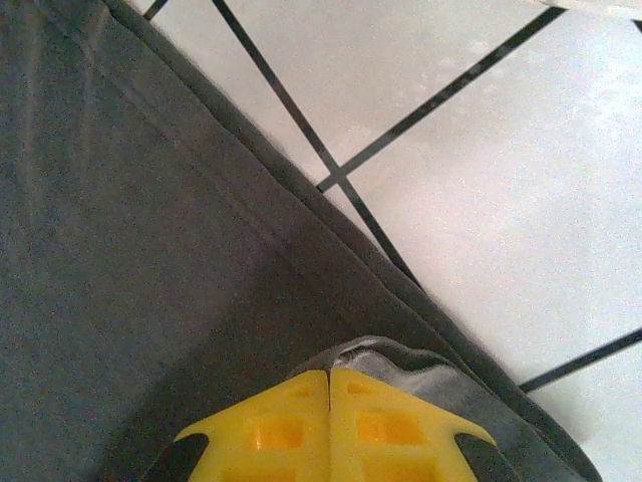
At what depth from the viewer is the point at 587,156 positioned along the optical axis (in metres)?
0.124

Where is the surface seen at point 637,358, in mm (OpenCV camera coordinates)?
(103, 37, 128)

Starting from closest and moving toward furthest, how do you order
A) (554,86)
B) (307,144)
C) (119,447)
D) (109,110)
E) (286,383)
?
(286,383), (554,86), (307,144), (109,110), (119,447)

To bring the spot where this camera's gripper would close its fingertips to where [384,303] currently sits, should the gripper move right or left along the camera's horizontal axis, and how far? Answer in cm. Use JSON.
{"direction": "right", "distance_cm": 2.2}

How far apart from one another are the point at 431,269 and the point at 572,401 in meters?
0.065

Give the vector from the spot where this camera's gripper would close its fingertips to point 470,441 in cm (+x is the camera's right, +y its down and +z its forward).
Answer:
(2.1, -0.4, -3.3)

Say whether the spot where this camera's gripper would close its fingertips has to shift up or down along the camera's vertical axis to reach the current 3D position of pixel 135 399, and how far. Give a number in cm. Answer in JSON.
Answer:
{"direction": "down", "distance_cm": 4.0}

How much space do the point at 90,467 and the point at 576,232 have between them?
0.250m

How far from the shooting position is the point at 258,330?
166 millimetres

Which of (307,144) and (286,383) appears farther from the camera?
(307,144)

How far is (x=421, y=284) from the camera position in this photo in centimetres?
14.4

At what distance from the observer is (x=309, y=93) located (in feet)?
0.478

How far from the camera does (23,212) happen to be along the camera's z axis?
19.5 cm

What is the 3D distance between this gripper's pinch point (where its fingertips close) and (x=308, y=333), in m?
0.067

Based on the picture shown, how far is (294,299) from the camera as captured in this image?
0.522ft

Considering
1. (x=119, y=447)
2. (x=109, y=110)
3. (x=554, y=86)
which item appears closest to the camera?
(x=554, y=86)

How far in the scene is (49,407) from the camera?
209mm

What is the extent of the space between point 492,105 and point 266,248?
3.78 inches

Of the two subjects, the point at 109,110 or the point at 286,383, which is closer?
the point at 286,383

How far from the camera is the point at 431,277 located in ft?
0.469

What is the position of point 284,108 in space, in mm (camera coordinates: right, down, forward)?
(-14, -52, 150)

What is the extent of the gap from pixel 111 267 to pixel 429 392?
0.149m

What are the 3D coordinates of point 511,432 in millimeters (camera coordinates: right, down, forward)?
(63, 62, 130)

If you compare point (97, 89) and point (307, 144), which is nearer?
point (307, 144)

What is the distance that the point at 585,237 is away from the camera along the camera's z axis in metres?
0.127

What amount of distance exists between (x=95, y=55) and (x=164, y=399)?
0.516ft
